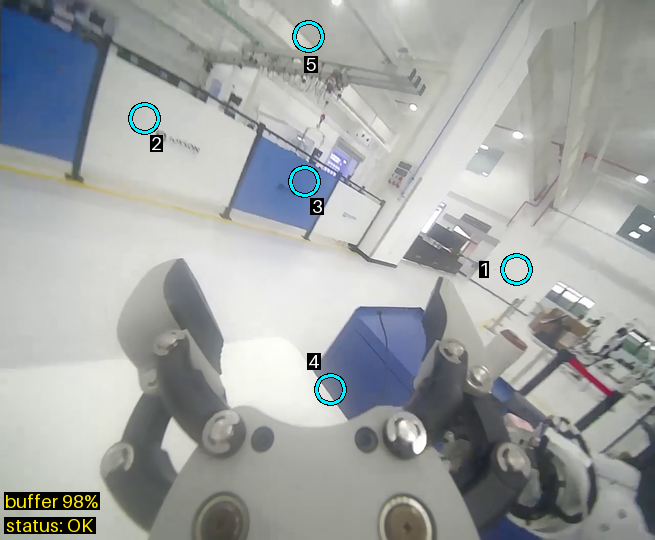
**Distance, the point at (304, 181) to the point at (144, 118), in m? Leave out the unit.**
1.90

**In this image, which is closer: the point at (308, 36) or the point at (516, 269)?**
point at (308, 36)

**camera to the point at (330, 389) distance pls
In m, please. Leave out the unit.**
0.64

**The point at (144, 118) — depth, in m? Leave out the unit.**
2.09

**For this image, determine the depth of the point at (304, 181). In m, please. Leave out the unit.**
3.40

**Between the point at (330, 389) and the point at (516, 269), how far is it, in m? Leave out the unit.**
8.52

